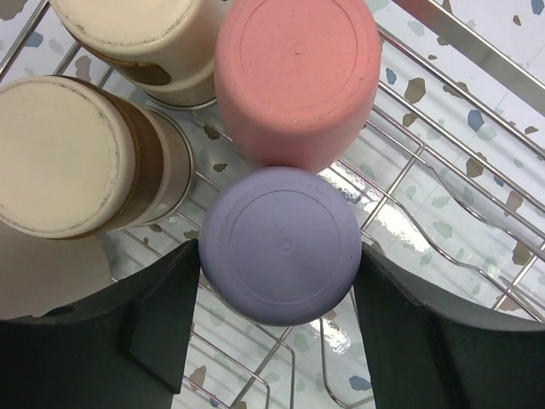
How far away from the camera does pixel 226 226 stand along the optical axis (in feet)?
0.367

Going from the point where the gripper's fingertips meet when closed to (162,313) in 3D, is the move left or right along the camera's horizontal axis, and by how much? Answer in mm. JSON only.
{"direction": "left", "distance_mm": 32}

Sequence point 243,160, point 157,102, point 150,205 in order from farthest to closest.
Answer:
point 243,160 > point 157,102 > point 150,205

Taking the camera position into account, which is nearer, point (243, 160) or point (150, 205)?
point (150, 205)

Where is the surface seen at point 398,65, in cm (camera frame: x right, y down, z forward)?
(8.6, -10.3, 23.8)

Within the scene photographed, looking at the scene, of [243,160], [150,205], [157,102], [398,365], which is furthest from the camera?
[243,160]

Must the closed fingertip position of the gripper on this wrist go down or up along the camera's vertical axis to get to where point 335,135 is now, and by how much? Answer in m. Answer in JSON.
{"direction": "up", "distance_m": 0.043}

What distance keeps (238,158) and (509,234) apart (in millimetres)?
210

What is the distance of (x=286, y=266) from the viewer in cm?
11.2

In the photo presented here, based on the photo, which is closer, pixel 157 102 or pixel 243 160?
pixel 157 102

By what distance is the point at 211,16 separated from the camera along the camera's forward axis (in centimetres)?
13.4

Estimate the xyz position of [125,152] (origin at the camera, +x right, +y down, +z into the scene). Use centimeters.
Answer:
(-6.1, -2.3, 13.2)

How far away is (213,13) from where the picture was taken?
13.4cm

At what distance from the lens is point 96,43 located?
0.417 feet

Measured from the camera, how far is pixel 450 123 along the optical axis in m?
0.242

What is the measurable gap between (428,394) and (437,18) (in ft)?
0.441

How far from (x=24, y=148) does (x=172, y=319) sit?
9.0 centimetres

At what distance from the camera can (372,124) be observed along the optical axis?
0.240 m

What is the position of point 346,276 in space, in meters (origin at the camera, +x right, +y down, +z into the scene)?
(0.023, 0.023, 0.116)

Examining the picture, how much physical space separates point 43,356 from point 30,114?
11.3 centimetres

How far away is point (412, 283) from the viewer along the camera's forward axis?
0.311ft

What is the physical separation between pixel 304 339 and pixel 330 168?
0.425 ft

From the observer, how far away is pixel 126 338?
74 mm

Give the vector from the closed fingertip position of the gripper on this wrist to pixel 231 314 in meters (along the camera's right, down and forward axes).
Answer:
(-0.034, 0.061, 0.100)

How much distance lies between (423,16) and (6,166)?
17.7 cm

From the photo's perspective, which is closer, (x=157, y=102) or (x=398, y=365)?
(x=398, y=365)

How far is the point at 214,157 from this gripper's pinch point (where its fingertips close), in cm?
11.6
